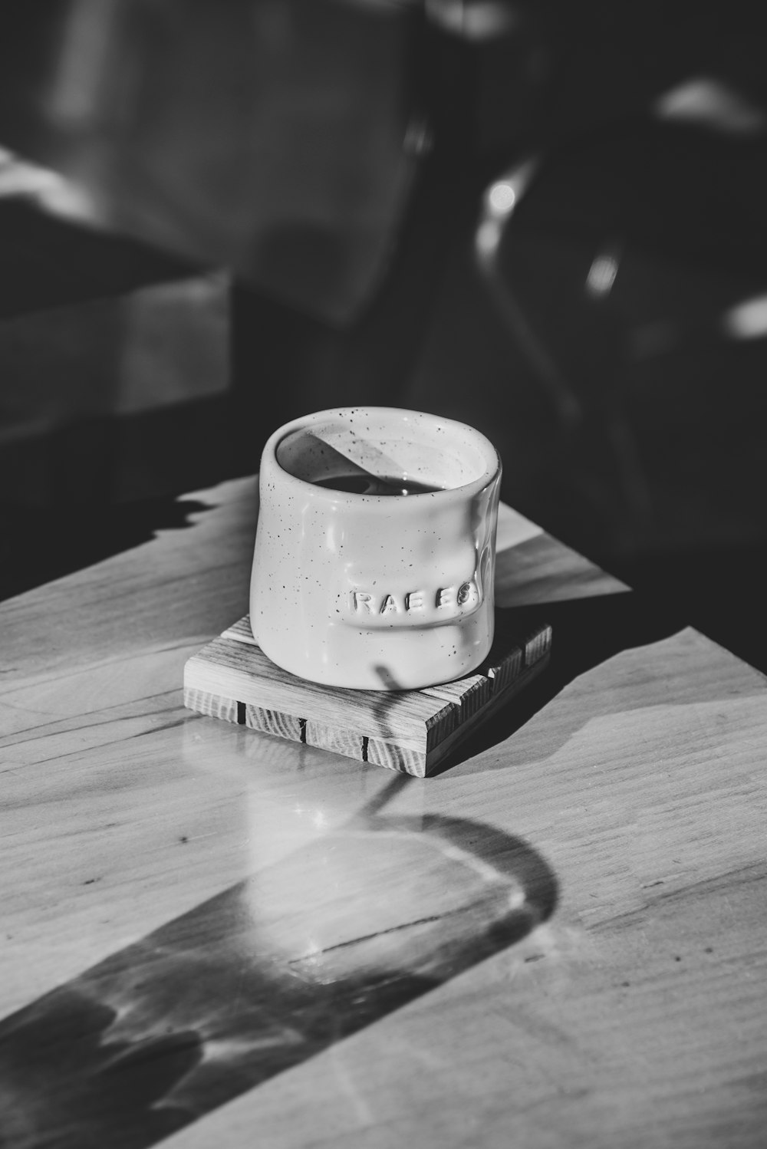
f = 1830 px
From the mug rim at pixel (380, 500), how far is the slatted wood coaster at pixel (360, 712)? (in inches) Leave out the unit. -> 2.9
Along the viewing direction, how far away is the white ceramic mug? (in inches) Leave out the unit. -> 24.4
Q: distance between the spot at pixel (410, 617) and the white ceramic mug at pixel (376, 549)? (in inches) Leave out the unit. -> 1.1
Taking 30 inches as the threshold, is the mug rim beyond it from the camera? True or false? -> False
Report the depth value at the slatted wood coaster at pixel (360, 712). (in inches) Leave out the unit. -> 24.8
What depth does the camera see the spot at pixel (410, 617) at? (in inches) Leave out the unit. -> 24.7
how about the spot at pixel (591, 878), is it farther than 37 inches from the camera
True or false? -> False
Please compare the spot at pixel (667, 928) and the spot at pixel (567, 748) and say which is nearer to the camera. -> spot at pixel (667, 928)
